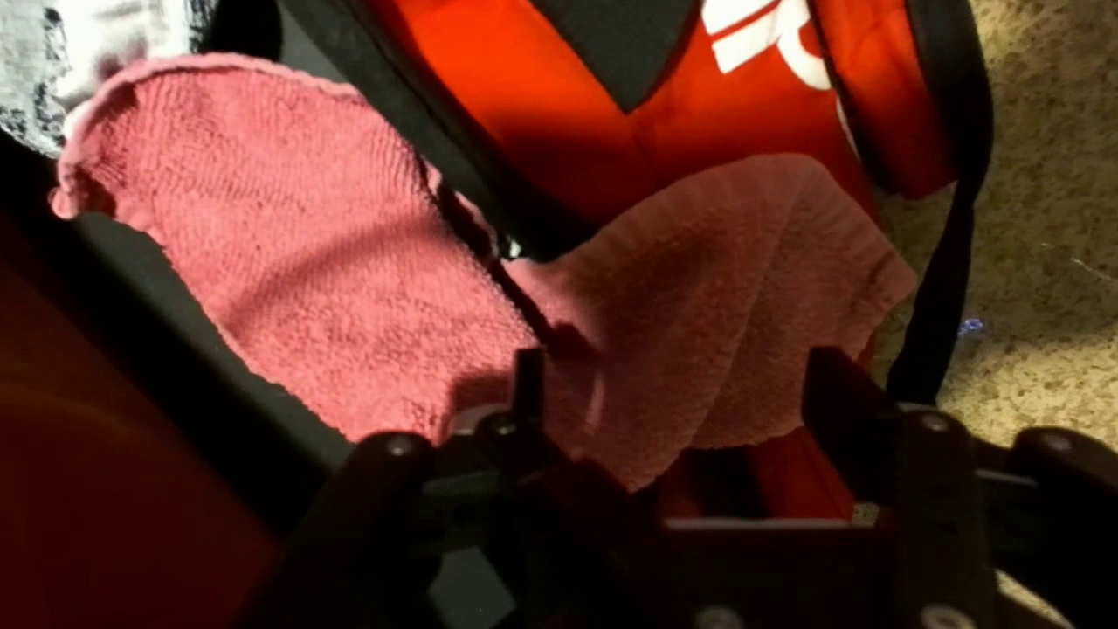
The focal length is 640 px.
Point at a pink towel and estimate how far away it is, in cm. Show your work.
Location: (322, 245)
Edge pixels: (50, 204), (859, 349)
Apparent span = sqrt((859 - 50)^2 + (349 - 204)^2) = 822 px
Real span ≈ 25.4 cm
Distance = focal length * real span / apparent span = 640 * 25.4 / 822 = 19.8 cm
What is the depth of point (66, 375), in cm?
23.7
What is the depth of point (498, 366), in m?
0.18
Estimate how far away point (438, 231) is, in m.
0.18
